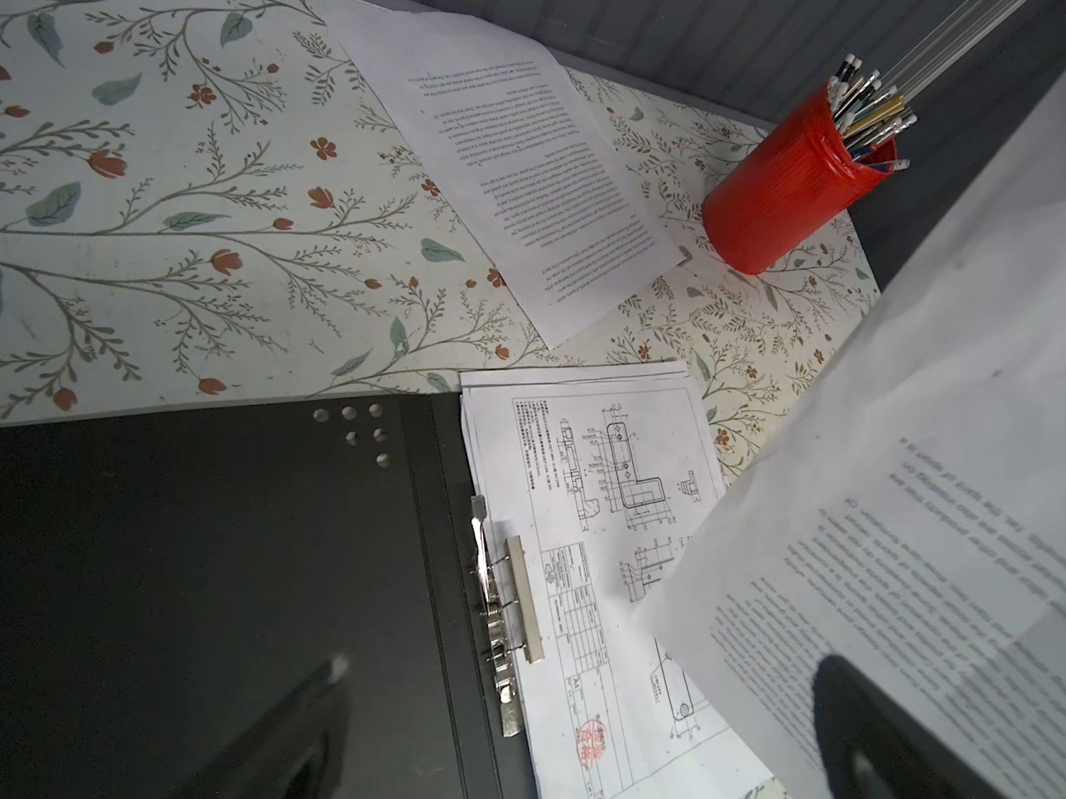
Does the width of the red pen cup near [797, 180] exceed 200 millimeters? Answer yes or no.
No.
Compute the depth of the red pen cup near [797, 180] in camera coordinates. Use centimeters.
43.4 centimeters.
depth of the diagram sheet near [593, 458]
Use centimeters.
35.8 centimeters.
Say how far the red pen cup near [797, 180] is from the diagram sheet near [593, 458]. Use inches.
12.3 inches.
